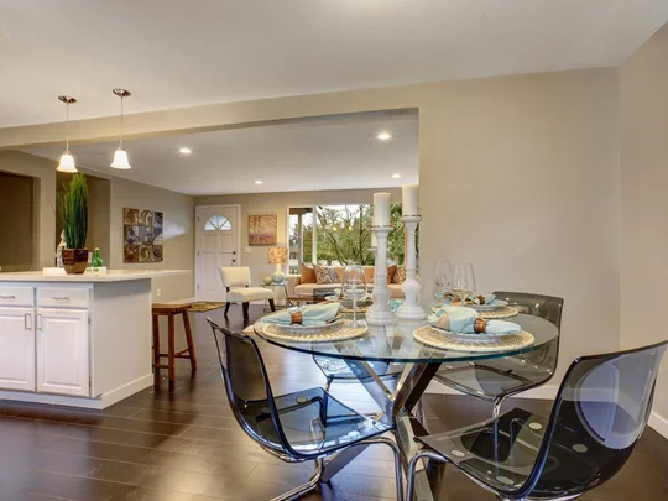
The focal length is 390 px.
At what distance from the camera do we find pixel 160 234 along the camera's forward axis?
777 centimetres

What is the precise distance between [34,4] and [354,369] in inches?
97.2

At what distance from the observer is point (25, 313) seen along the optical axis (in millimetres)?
2755

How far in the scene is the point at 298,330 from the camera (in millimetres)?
1419

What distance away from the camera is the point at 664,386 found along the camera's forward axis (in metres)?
2.22

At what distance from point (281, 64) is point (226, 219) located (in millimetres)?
6292

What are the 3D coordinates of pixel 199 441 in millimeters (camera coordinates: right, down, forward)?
(-744, 1057, 2193)

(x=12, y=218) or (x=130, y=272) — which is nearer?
(x=130, y=272)

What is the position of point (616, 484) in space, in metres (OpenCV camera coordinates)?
(1.27, 1.05, 1.76)

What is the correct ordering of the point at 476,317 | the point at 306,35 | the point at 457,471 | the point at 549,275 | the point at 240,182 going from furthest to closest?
the point at 240,182 > the point at 549,275 > the point at 306,35 > the point at 457,471 > the point at 476,317

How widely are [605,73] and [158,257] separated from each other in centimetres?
745

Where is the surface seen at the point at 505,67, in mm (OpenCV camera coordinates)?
(1202, -1283, 2750)

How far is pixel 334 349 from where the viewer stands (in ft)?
3.97

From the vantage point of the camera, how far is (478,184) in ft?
9.60

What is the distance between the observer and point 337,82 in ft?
9.88

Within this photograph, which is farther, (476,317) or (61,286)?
(61,286)

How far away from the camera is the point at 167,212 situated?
8.02 metres

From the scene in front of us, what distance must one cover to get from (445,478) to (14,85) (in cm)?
399

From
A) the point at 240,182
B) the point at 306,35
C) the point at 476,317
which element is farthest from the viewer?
the point at 240,182

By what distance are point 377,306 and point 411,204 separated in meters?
0.44

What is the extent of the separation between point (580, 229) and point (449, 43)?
5.13 feet

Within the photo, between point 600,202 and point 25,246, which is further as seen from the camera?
point 25,246

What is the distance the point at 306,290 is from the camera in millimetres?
7005
